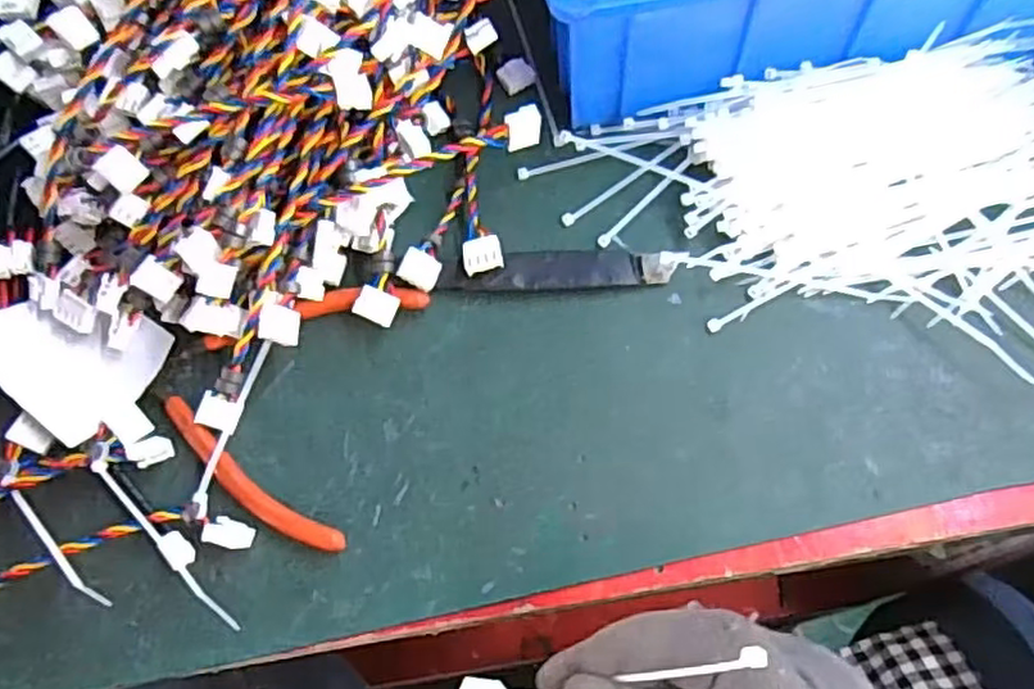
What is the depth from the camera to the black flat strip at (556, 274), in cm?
36.1
